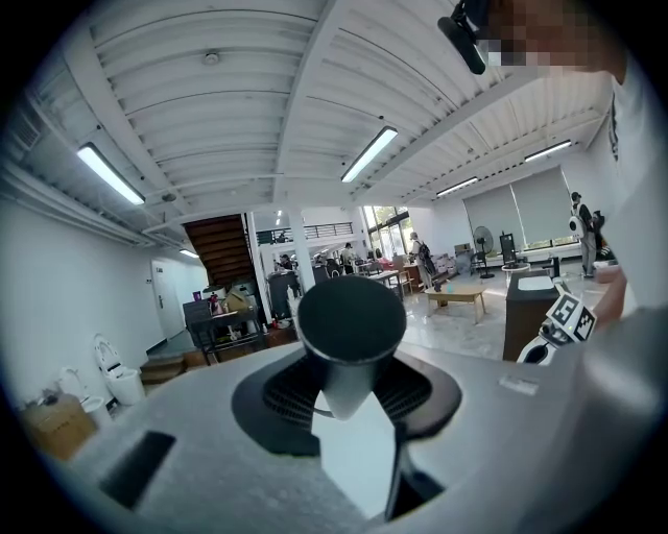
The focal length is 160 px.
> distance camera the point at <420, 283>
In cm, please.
426.4 cm
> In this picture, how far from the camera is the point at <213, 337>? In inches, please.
85.4 in
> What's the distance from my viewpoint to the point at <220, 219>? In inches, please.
110.3 in
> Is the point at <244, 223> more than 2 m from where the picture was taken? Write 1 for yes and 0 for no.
1
